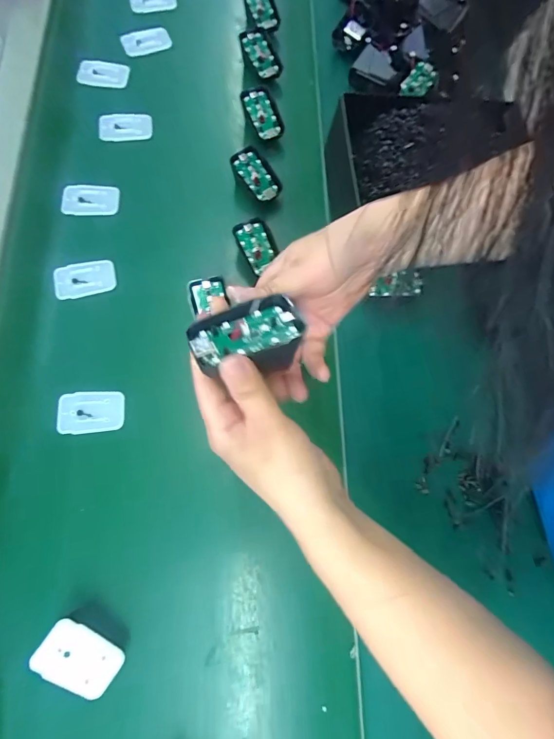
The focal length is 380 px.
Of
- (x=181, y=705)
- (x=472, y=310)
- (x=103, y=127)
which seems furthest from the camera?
(x=103, y=127)

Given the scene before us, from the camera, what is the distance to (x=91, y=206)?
478 millimetres

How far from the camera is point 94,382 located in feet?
2.089

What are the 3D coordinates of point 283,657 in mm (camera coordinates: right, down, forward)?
(6, 283, 371)

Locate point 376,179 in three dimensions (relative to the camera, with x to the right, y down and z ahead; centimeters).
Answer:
(11.2, -21.4, 42.7)

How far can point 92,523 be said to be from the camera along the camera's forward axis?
0.456 metres

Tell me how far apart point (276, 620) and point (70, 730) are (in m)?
0.213

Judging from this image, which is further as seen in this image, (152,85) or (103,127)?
(152,85)

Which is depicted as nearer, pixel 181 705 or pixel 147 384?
pixel 181 705

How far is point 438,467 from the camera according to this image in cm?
41.7

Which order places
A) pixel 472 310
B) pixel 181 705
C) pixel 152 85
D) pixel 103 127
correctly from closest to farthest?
pixel 181 705, pixel 472 310, pixel 103 127, pixel 152 85

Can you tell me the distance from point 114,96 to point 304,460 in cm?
60.8

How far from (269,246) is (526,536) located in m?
0.434

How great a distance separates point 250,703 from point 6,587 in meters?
0.282

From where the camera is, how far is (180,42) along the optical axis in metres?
0.573

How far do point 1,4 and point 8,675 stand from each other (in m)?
0.854

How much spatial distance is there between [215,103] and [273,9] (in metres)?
0.152

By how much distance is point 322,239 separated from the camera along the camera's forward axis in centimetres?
26.6

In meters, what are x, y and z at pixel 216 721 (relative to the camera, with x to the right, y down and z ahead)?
(-0.056, 0.326, 0.350)

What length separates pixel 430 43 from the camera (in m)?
0.536

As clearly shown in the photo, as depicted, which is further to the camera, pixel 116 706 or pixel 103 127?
pixel 103 127

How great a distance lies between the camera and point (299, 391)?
0.265 metres

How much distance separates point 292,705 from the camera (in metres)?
0.367
